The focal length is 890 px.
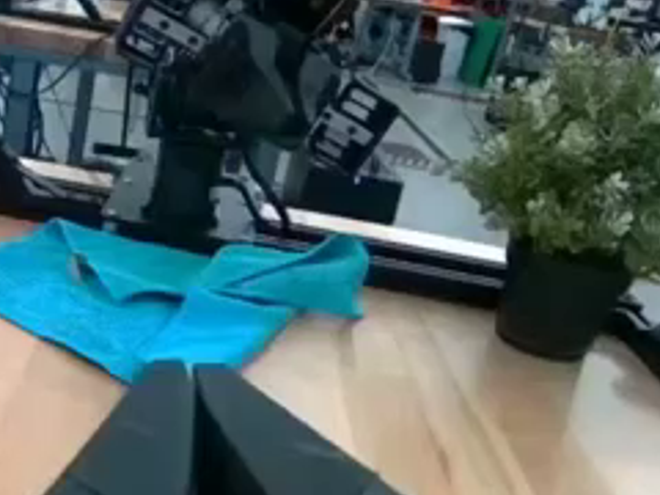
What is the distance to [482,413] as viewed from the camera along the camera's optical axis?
569 mm

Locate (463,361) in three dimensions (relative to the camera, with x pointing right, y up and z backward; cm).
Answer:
(8.6, -7.8, -63.9)

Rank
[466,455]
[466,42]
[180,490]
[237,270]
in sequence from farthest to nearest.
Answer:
[466,42] → [237,270] → [466,455] → [180,490]

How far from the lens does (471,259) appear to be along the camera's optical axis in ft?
2.590

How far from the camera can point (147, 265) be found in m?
0.656

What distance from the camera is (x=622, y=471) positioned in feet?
1.767

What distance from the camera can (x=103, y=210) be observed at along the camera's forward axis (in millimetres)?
706

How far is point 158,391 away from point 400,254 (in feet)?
2.272

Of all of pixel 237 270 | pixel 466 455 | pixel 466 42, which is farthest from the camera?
pixel 466 42

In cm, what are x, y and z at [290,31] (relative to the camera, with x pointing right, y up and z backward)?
(-2.8, 14.0, -59.2)

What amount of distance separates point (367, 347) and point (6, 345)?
24.8 cm

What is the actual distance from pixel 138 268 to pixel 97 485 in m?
0.588

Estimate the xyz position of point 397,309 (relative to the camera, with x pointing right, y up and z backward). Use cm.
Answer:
(4.7, -4.8, -71.3)

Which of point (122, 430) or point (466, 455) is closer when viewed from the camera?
point (122, 430)

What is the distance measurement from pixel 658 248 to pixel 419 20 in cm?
399.0

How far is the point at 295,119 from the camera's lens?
0.555m

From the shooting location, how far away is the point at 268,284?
2.089 ft

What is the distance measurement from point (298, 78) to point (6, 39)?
1.443 m

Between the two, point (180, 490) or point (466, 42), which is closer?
point (180, 490)

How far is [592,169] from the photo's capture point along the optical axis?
688 mm

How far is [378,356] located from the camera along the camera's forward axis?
2.017 feet

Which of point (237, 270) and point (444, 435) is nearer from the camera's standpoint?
point (444, 435)

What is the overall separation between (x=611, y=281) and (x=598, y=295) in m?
0.013
